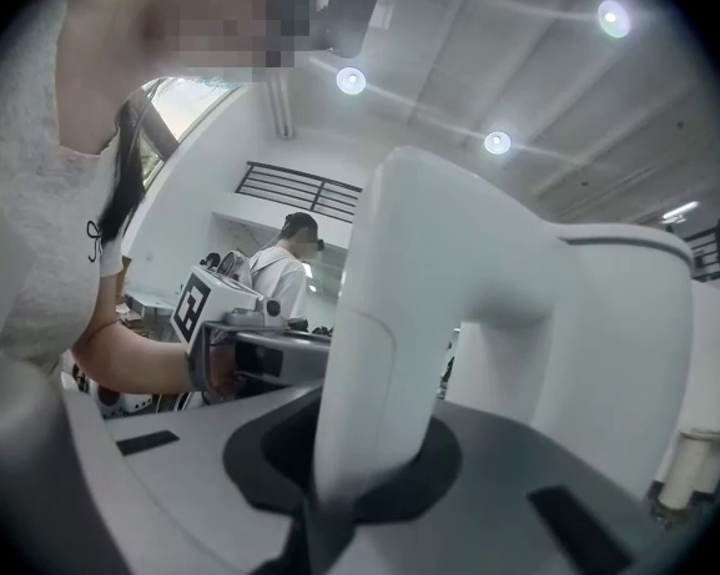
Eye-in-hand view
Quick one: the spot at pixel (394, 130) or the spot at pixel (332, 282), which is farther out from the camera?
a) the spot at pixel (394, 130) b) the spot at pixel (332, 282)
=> b
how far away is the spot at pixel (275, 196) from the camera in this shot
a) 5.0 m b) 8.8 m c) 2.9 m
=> c
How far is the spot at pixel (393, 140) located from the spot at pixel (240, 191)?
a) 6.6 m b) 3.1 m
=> b
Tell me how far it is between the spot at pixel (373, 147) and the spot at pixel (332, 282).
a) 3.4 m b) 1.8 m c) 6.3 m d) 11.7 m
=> a
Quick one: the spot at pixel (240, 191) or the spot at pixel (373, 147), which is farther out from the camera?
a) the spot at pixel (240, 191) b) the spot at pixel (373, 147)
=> b
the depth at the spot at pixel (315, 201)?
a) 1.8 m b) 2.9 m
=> b
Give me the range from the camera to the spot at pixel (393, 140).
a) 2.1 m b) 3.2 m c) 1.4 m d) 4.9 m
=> b
